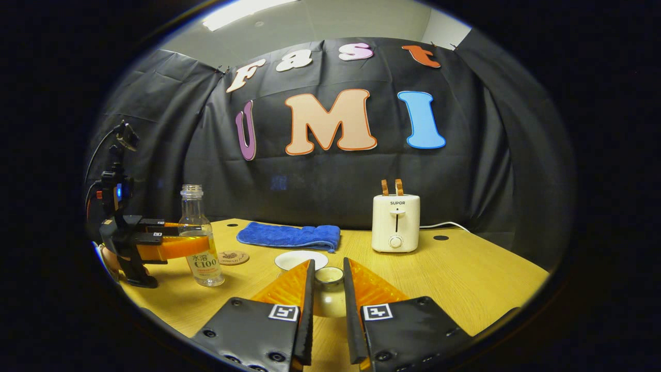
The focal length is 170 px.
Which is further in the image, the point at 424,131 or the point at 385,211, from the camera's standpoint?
the point at 424,131

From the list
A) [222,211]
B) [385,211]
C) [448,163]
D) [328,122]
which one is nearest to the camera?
[385,211]

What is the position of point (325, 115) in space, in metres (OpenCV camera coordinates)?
(-0.024, -0.372, 0.660)

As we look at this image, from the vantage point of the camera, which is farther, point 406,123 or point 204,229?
point 406,123

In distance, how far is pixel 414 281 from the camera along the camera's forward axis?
0.24 metres

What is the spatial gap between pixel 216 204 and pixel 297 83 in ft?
3.18

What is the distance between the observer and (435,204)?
559 mm

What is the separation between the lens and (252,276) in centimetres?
26.9

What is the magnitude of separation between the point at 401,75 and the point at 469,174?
600 millimetres

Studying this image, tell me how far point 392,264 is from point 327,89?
2.767 feet

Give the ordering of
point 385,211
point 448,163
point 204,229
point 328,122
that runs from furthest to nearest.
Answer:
point 328,122 → point 448,163 → point 385,211 → point 204,229

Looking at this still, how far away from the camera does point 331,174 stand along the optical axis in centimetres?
67.7

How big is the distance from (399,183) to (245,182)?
0.75 metres

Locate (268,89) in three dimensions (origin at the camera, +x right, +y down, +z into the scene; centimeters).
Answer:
(-37.7, -70.2, 77.7)

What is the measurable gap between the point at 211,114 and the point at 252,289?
1.35m

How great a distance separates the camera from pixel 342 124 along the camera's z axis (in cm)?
64.4

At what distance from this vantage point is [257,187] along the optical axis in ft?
2.58

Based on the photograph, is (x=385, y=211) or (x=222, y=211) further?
(x=222, y=211)

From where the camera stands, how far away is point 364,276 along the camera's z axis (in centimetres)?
10.6

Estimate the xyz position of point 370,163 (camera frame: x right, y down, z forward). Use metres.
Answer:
(0.156, -0.120, 0.629)

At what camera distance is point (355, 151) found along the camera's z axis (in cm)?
64.0

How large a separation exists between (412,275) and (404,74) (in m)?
0.91

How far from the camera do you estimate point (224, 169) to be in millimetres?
853
